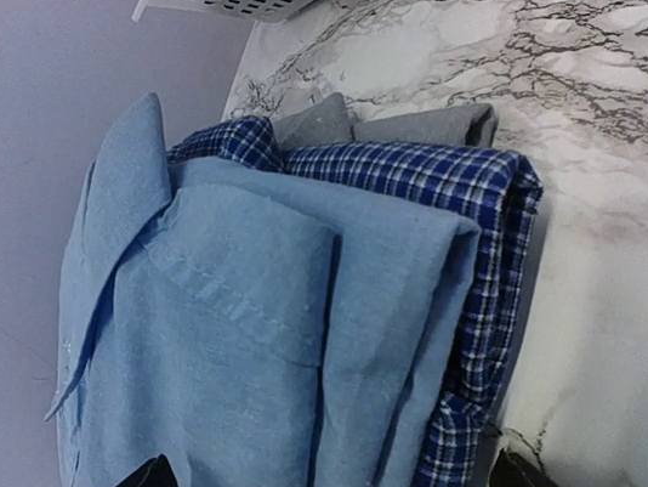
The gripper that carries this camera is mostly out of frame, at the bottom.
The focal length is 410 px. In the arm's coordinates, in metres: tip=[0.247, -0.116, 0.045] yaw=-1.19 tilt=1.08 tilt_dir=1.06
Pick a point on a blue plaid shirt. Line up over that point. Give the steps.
Blue plaid shirt: pixel (488, 185)
Where the gripper would land: (334, 484)
Error right in the image ≈ 0.049 m
Error up in the image ≈ 0.061 m
Image right, in the arm's axes = (cos(yaw), sin(yaw)) = (cos(-1.19), sin(-1.19)) = (0.372, -0.928)
Image up, in the arm's axes = (-sin(yaw), cos(yaw)) = (0.928, 0.372)
Move = error right × image right + error up × image up = 0.049 × (0.372, -0.928) + 0.061 × (0.928, 0.372) = (0.075, -0.023) m
Target = tip + move = (0.247, -0.116) + (0.075, -0.023) = (0.322, -0.139) m
Distance to move = √(0.075² + (-0.023)²) = 0.078 m
Already lined up (within 0.02 m)? 0.078 ≥ 0.02, so no
